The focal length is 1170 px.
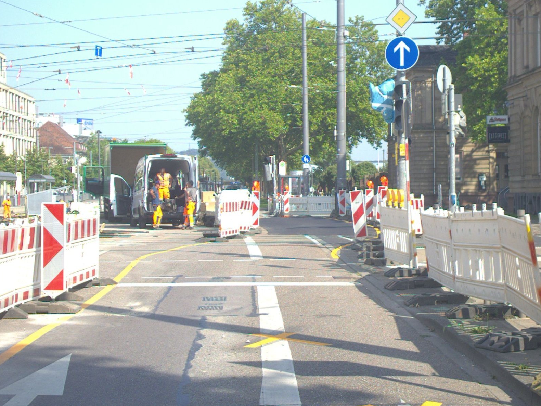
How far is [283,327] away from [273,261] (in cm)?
970

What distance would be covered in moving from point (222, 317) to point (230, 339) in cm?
188

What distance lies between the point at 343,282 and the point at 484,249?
14.6ft

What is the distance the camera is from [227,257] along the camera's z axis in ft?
74.9

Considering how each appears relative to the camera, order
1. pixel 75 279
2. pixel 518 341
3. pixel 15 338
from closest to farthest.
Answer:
pixel 518 341 → pixel 15 338 → pixel 75 279

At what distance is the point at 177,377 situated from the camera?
909 centimetres

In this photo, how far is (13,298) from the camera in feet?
44.0

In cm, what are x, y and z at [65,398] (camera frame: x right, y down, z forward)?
(-142, 135, 816)

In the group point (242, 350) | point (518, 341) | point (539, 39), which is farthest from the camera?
point (539, 39)

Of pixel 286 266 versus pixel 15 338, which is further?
pixel 286 266

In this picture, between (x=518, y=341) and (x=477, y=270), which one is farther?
(x=477, y=270)

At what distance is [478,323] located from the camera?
11.6 meters

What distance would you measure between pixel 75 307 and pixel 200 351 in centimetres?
363

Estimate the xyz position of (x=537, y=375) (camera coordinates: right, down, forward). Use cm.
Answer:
(195, 125, 857)

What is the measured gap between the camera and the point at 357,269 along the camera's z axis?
20.5m

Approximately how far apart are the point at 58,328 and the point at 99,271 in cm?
489

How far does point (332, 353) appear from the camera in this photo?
10.2 meters

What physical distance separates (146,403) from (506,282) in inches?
223

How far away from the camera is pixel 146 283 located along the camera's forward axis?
56.9ft

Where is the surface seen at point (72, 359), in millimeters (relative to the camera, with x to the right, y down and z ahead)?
(-1662, 1304, 9824)

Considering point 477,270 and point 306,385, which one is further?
point 477,270

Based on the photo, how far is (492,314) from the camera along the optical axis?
39.0 ft

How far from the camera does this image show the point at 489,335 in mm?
10714
